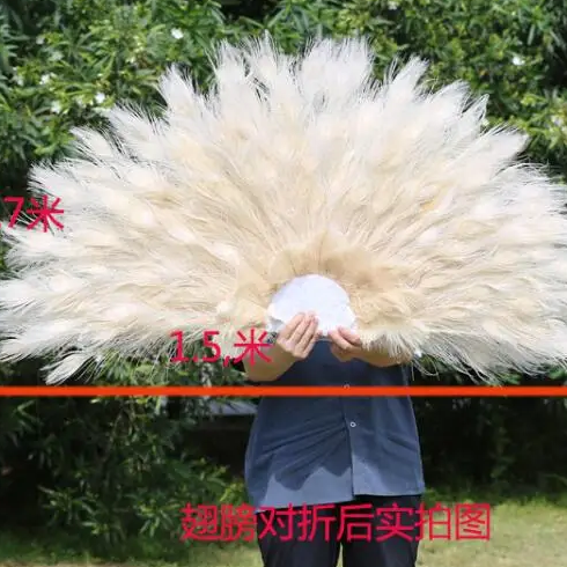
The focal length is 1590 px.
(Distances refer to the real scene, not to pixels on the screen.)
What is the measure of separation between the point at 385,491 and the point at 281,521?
0.27m

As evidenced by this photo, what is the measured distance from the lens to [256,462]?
4.04 meters

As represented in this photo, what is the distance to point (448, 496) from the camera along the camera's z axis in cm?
1040

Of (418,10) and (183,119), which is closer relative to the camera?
(183,119)

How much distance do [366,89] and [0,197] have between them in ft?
13.1

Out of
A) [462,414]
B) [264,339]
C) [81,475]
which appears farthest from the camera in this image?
[462,414]

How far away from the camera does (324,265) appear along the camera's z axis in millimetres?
3925

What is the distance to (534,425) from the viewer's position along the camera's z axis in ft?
36.4

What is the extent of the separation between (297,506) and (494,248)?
0.81 m

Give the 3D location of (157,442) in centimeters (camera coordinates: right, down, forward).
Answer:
(-66, 83, 834)

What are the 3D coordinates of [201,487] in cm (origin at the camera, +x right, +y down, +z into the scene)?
(-44, 110, 861)

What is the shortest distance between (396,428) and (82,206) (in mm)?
1003

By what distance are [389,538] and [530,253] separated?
0.80 metres

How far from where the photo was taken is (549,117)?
9.05 meters

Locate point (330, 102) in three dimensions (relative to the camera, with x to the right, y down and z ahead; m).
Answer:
(0.12, -0.46, 4.08)

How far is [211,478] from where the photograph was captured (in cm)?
864

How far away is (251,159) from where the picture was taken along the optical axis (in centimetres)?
399

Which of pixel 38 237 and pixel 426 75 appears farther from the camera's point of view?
pixel 426 75

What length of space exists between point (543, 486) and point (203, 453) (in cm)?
257

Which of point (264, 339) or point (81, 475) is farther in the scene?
point (81, 475)

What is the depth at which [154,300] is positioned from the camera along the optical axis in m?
3.98

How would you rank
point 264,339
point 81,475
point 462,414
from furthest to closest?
point 462,414, point 81,475, point 264,339

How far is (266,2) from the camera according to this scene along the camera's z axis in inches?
370
